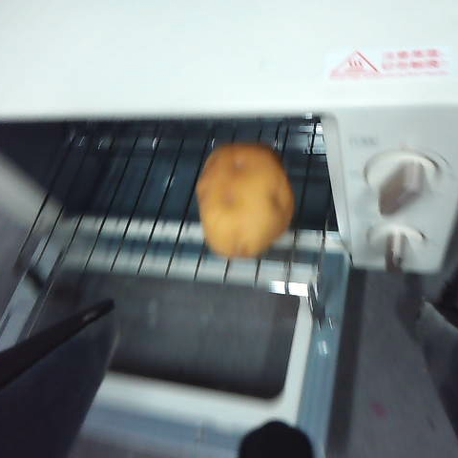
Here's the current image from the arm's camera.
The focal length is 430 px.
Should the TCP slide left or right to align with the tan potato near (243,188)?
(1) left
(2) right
(1)
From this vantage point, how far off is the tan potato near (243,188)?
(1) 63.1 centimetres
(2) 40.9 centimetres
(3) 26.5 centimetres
(3)
